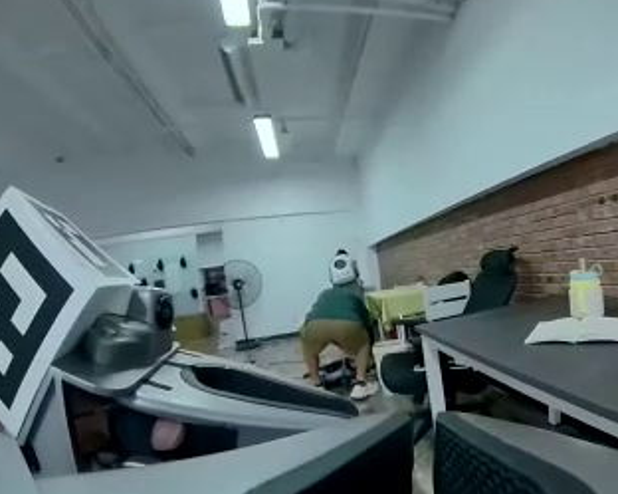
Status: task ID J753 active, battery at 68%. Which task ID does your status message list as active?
J753
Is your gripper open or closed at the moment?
I can't tell for sure, because the tips of the gripper aren't clearly visible in this view.
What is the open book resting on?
The open book is resting on the dark-topped table on the right.
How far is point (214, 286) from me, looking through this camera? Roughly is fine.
Point (214, 286) sits about 5.4 m away.
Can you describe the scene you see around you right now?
I see a large indoor room with white walls, ceiling lights and a stretch of brick on the right. A person in a dark green top is bending over in the middle of the room, with a standing fan behind them. Parts of a gripper and a black-and-white marker cube are close to the camera, and a dark table stands on the right.
